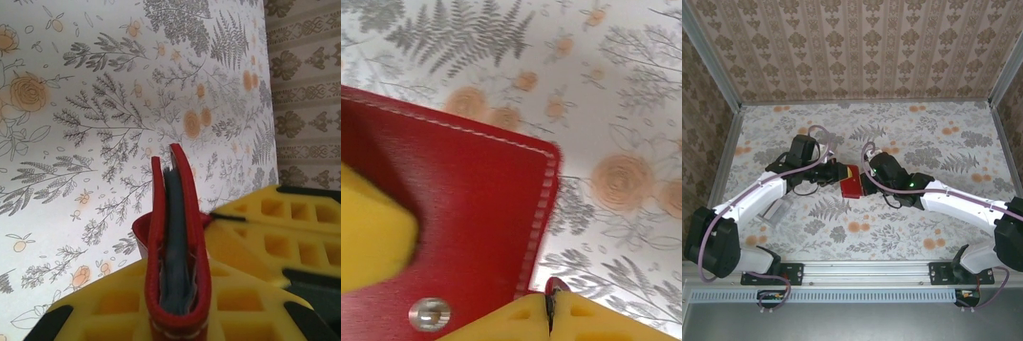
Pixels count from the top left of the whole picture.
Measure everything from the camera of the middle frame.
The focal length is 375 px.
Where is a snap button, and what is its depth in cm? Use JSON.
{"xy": [429, 312], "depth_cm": 9.4}
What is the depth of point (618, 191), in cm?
25.2
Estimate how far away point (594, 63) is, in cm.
29.2
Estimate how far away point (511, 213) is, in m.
0.100
